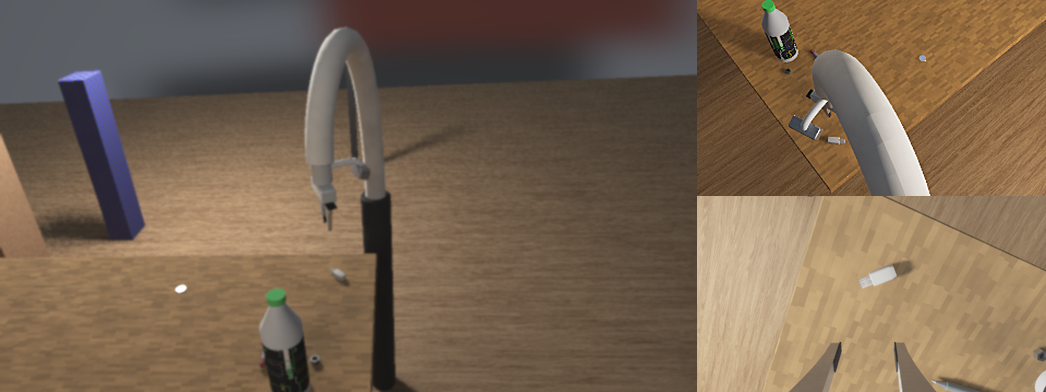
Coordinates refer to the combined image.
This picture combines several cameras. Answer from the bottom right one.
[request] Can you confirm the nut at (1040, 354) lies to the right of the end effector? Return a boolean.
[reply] true
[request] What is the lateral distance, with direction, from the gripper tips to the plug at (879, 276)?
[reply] 0.3 inches to the right or so.
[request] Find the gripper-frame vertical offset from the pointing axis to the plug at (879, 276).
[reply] Nudge it 0.5 inches up.
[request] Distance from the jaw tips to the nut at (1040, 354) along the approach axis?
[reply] 5.0 inches in the pointing direction.
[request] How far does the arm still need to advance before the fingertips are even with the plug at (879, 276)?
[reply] Approx. 4.7 inches.
